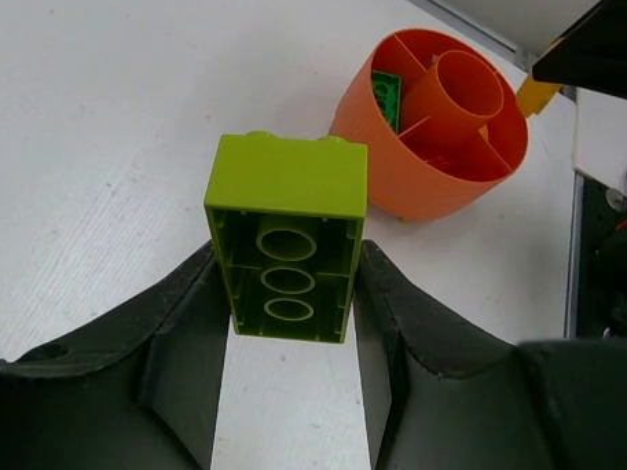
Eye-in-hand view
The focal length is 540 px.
Prompt: Would the bowl located at 417,164 be cut away before the middle if you cropped the photo bit by bit from its right side?
A. no
B. yes
Response: B

Prompt: The bowl located at 417,164 sits toward which compass direction, west or east, if this photo was taken with the camera level and looking south?
A. east
B. west
Response: B

